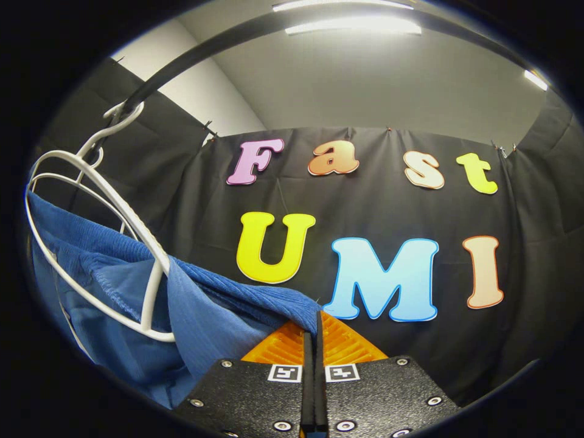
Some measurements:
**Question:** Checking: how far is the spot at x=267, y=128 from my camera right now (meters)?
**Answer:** 2.776 metres

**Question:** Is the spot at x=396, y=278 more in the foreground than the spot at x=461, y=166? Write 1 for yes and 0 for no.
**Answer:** 1

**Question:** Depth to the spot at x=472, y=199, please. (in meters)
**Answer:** 0.517 metres

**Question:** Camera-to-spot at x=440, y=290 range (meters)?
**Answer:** 0.425 metres

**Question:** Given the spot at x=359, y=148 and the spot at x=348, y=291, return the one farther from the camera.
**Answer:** The spot at x=359, y=148

